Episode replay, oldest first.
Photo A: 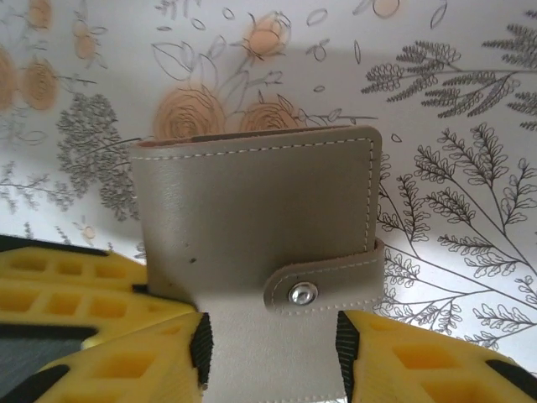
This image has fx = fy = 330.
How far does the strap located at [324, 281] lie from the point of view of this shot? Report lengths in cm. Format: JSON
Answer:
{"estimate_cm": 10.8}
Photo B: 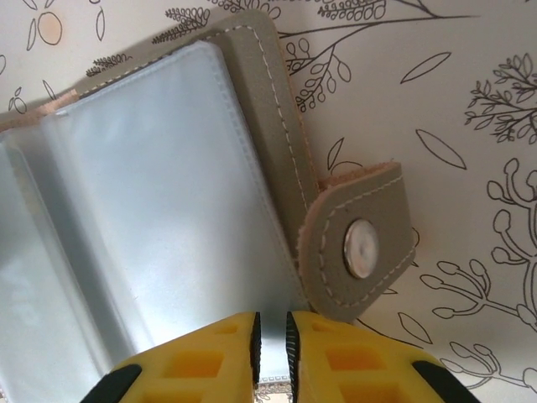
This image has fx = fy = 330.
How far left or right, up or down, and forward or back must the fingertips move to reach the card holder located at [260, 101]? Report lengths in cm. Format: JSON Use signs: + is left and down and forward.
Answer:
{"left_cm": 0.4, "down_cm": -6.0, "forward_cm": 1.0}
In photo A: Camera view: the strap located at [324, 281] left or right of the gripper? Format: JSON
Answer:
{"estimate": "right"}
